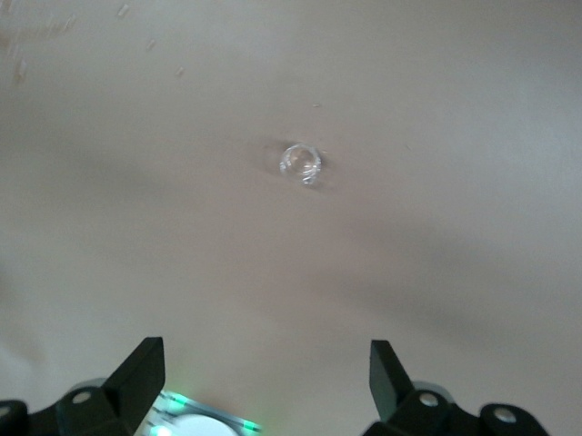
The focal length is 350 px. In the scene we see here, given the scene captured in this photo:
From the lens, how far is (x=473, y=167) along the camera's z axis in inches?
18.56

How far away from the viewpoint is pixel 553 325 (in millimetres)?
530

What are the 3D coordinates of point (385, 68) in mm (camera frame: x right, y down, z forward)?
(116, -192, 444)

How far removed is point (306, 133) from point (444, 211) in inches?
8.75

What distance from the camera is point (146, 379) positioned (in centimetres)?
13.2

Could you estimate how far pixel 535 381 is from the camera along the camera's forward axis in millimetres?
562

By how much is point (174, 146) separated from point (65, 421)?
1.464 feet

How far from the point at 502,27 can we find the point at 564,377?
0.533m

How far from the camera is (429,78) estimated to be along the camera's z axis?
1.454ft

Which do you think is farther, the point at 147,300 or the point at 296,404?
the point at 296,404

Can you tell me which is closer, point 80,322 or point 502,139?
point 502,139

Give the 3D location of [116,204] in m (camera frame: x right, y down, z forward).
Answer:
(-0.270, -0.022, 0.536)

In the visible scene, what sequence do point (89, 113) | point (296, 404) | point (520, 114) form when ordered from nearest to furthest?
1. point (520, 114)
2. point (89, 113)
3. point (296, 404)

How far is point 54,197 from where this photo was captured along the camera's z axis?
54.1cm

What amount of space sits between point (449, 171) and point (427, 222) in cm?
7.8

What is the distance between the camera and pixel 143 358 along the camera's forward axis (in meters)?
0.129

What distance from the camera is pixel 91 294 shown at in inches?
23.18

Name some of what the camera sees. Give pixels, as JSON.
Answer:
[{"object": "small ring", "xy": [301, 163]}]
